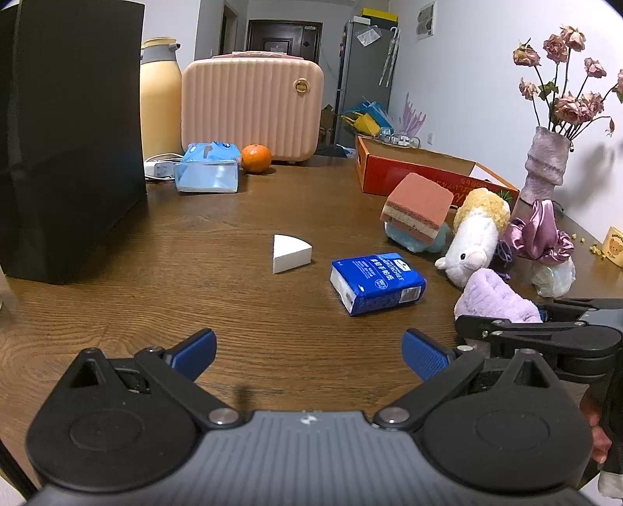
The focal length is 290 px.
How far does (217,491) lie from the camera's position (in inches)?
1.42

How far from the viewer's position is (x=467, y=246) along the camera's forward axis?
0.890 ft

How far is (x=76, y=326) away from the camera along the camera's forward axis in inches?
7.40

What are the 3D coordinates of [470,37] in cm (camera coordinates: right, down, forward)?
(97.1, -135.0, 116.9)

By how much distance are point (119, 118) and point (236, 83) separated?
288 millimetres

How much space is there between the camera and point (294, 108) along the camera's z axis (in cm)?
54.6

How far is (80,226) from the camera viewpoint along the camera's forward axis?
0.251 m

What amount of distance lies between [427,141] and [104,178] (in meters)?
2.141

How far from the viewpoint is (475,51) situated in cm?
116.0

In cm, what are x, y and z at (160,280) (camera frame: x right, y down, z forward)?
(-14.5, 2.0, 25.6)

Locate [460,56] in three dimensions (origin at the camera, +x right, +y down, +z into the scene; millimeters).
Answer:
(959, -1301, 1336)

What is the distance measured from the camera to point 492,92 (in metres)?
1.099

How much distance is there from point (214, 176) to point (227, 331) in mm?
298

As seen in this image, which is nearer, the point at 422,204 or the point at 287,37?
the point at 422,204

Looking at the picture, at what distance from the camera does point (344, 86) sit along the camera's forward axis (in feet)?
8.882

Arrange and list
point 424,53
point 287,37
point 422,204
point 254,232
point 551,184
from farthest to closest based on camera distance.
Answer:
1. point 287,37
2. point 424,53
3. point 551,184
4. point 254,232
5. point 422,204

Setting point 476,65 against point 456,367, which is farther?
point 476,65

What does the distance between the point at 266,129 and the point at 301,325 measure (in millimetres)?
478

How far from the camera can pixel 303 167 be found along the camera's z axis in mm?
612

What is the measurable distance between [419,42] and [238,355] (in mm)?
2758

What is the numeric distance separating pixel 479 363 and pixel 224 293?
0.718 feet

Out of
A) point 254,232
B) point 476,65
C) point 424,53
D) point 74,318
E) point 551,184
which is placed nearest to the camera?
point 74,318

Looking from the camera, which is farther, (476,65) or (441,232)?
(476,65)
